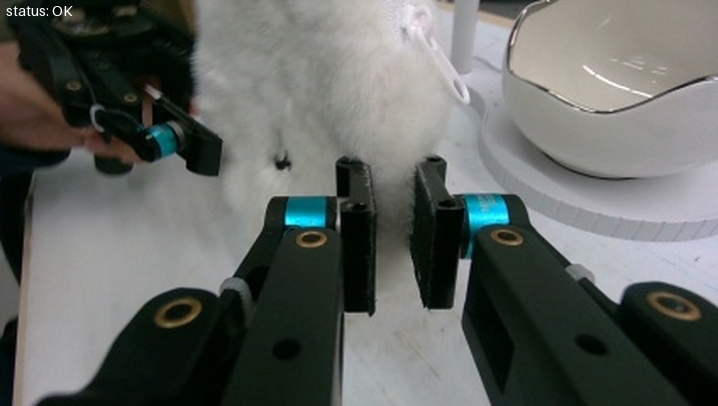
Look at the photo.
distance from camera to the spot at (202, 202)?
Roughly 10.6 in
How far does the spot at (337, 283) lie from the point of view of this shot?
Roughly 2.4 in
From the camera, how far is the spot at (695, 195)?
Roughly 8.0 in
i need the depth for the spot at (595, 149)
Roughly 7.4 in
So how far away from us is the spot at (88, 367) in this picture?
Roughly 7.3 in
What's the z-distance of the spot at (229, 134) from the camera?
Roughly 6.9 in
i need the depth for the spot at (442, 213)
Roughly 3.4 in
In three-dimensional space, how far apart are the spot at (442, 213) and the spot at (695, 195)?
Roughly 8.1 in
